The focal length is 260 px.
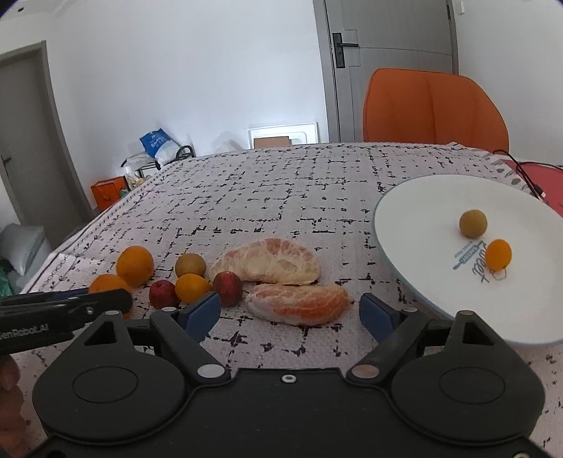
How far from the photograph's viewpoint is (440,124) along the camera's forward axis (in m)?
0.631

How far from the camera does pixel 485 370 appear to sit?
0.046 metres

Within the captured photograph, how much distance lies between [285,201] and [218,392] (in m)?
0.258

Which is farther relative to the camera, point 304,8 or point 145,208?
point 304,8

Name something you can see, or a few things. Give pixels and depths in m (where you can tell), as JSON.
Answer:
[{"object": "brownish fruit", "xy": [473, 222], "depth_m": 0.189}, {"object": "orange chair", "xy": [432, 105], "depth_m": 0.622}, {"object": "black cable", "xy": [524, 173]}, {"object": "white plate", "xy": [404, 225], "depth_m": 0.201}]

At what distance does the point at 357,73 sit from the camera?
134.7 centimetres

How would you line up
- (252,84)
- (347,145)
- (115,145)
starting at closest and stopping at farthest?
(347,145)
(252,84)
(115,145)

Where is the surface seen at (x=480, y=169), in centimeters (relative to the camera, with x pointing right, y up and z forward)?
(29.5, 9.6, 31.8)

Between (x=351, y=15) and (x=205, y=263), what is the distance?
65.11 inches

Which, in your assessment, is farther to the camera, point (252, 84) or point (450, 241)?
point (252, 84)

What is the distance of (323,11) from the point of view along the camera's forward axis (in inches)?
45.02

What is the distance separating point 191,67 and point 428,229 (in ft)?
6.162

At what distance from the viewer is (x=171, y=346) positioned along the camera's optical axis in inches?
2.52

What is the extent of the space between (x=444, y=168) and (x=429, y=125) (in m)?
0.412

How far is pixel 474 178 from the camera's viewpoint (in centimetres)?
22.3

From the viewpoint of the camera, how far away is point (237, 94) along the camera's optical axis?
1.561 m

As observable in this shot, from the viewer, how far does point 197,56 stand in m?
1.420

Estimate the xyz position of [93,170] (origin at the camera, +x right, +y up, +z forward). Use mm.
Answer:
(-1993, 629, 2070)
